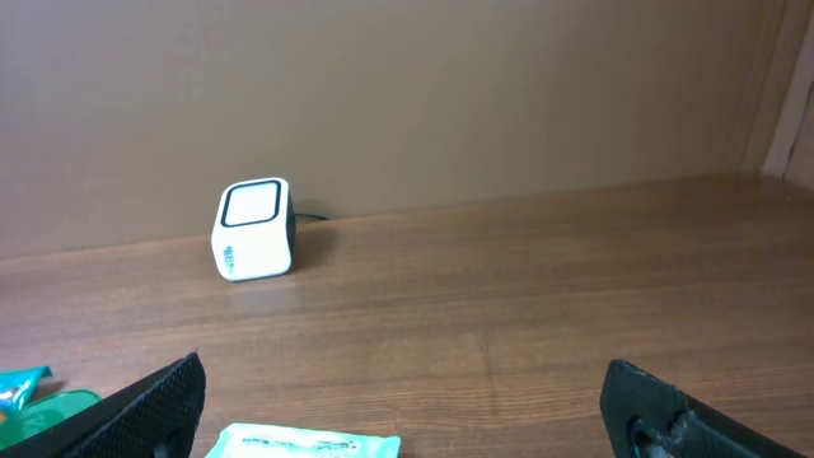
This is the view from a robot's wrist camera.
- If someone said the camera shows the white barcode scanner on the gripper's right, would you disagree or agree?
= disagree
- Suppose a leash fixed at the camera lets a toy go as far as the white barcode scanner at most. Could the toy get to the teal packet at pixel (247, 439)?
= yes
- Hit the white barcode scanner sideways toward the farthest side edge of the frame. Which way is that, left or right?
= right
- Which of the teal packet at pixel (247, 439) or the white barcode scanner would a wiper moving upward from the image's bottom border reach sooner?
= the teal packet
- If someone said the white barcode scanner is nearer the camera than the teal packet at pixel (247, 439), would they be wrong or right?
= wrong
